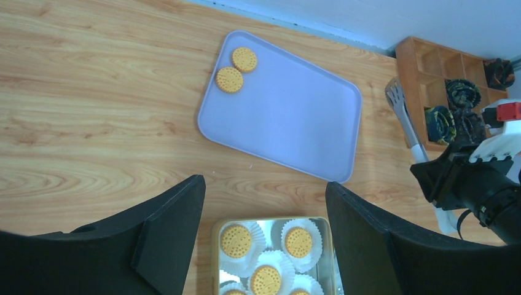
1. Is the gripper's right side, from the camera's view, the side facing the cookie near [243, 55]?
No.
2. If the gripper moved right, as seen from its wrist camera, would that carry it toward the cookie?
No.
